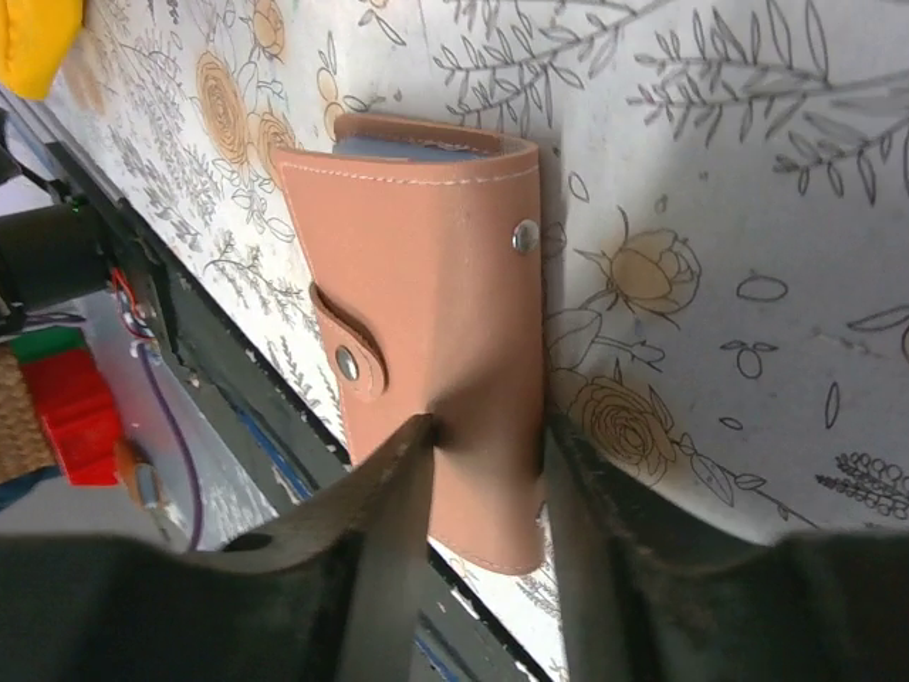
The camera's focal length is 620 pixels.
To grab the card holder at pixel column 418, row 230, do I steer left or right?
Left
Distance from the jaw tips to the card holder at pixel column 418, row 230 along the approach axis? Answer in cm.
1.4 centimetres
